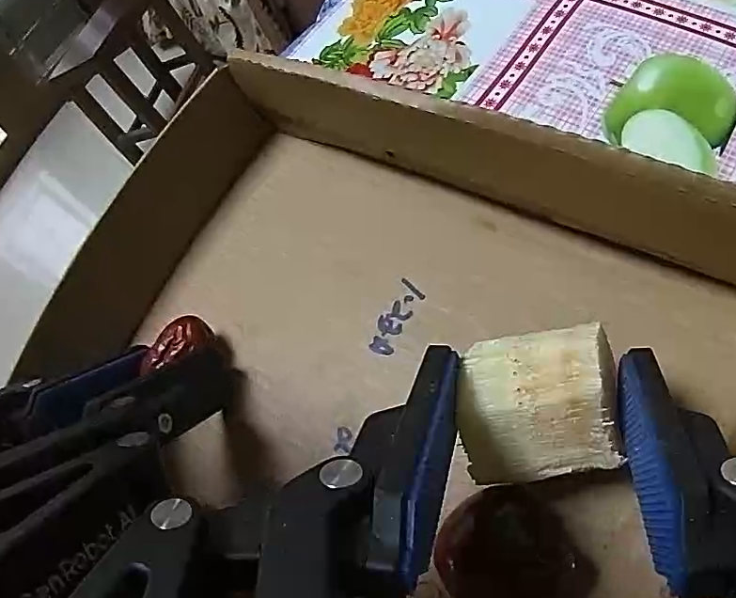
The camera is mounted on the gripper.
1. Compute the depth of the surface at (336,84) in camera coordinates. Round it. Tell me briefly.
About 0.16 m from the camera.
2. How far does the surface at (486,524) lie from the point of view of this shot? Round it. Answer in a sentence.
The surface at (486,524) sits about 0.11 m away.
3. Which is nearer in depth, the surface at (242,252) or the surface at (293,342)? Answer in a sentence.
The surface at (293,342) sits closer.
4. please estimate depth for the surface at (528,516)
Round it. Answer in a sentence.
I'd estimate 0.11 m.
